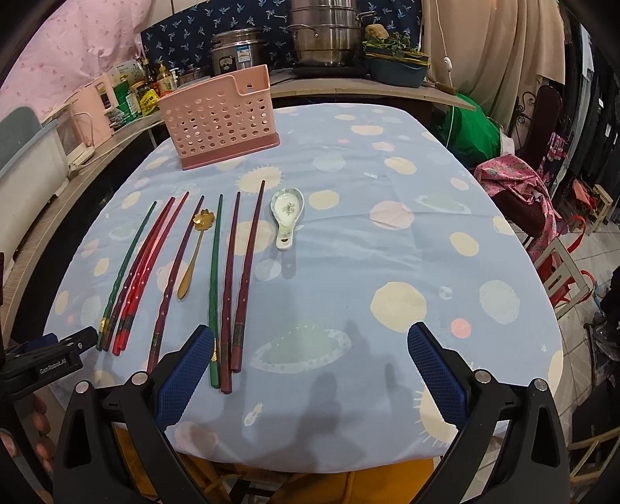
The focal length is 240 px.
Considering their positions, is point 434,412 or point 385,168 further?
point 385,168

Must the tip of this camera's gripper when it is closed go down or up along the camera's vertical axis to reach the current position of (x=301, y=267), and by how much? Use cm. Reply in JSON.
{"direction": "up", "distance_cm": 3.0}

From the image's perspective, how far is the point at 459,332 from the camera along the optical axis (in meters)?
0.164

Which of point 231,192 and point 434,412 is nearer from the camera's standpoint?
point 434,412

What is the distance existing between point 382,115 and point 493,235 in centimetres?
39.5

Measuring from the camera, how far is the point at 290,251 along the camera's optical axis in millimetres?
231

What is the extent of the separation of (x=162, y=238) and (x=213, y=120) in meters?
0.208

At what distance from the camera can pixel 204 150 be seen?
0.353 m

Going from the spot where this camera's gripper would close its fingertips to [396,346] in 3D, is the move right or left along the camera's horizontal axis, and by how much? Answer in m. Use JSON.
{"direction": "right", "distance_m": 0.062}

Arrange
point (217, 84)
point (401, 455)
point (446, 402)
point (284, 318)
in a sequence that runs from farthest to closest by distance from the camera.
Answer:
point (217, 84), point (284, 318), point (401, 455), point (446, 402)

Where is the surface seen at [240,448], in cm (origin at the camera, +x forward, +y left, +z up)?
(12.5, 5.0, -13.2)

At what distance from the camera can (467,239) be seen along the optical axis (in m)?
0.221

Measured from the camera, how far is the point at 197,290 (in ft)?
0.692

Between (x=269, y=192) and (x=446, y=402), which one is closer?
(x=446, y=402)

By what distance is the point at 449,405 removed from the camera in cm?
6.4

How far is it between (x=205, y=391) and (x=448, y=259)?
24.4 cm

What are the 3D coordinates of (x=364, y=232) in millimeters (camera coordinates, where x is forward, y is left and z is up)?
(236, -52, 28)

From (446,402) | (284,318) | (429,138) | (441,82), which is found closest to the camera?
(446,402)

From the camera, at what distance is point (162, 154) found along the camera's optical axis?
45.3 cm

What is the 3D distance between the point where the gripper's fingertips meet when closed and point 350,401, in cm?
6.7

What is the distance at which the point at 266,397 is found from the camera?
0.490ft

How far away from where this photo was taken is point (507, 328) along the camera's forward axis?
15.6cm

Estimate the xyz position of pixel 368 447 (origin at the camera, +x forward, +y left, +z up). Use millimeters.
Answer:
(122, -38, -125)

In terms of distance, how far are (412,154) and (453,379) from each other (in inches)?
14.21

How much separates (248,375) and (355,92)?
2.407 feet

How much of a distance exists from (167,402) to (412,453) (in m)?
0.155

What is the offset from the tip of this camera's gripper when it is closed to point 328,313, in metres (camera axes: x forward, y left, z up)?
(0.059, -0.012, -0.005)
